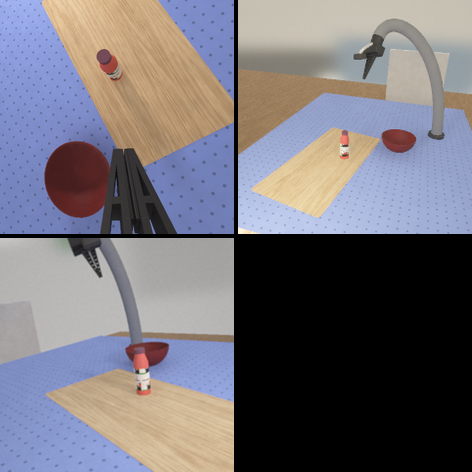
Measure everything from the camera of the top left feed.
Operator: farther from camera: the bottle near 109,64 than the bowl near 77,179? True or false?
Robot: False
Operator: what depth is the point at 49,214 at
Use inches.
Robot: It's about 18.8 inches away.
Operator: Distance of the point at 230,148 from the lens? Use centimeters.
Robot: 39.9 centimeters or so.
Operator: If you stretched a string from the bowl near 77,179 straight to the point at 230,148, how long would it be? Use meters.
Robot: Straight line: 0.398 meters.
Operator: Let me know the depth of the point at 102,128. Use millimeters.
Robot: Somewhere near 452 millimeters.
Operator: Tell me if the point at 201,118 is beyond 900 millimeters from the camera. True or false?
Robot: False
